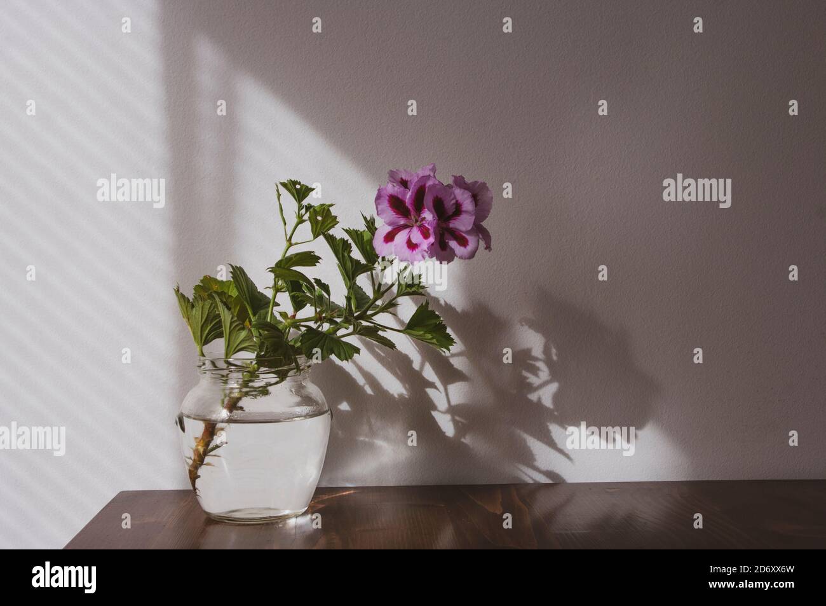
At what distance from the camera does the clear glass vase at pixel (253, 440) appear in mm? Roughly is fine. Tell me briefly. 632 millimeters from the camera.
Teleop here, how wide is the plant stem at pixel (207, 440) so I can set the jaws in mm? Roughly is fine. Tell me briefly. Approximately 10 millimeters.
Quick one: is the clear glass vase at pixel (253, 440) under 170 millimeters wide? yes
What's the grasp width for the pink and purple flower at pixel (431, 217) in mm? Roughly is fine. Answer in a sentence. I'd put it at 75 millimeters.
